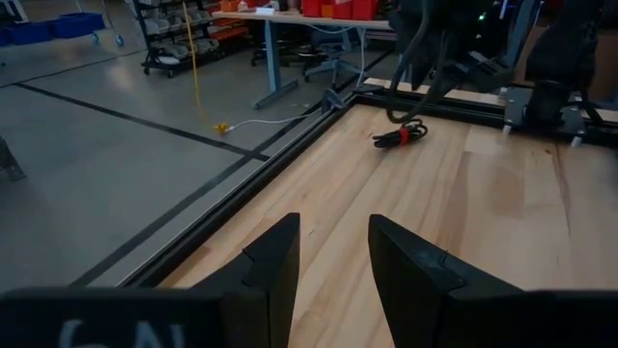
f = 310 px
Input: Need depth of the surface at (191, 229) from the camera. In feet, please. Digits only.
Output: 1.2
Input: Need depth of the surface at (155, 96) from the camera. In feet, please. Digits only.
Output: 10.6
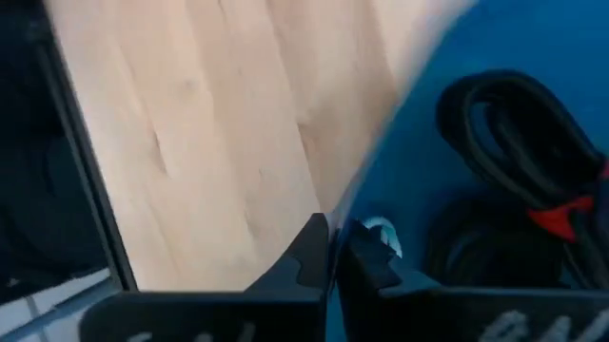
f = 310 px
Input: Need depth of the surface at (127, 74) from the camera. In feet, please. Digits only.
Output: 0.6
Input: Need depth of the surface at (164, 223) from the camera. In feet, please. Digits only.
Output: 0.6
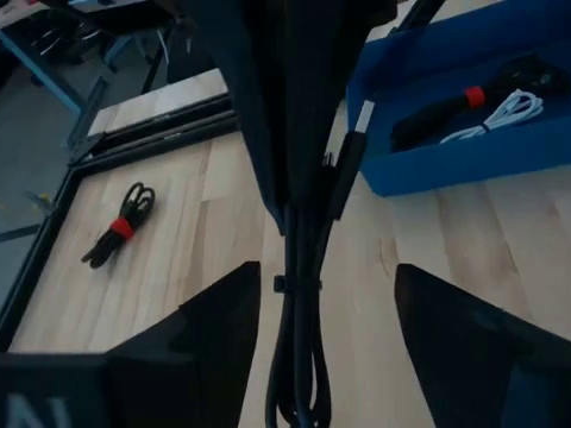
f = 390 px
Input: Need depth of the surface at (540, 114) from the camera. In feet, please. Digits only.
Output: 1.2
Input: Need depth of the surface at (243, 55) from the camera. In feet, please. Digits only.
Output: 0.4
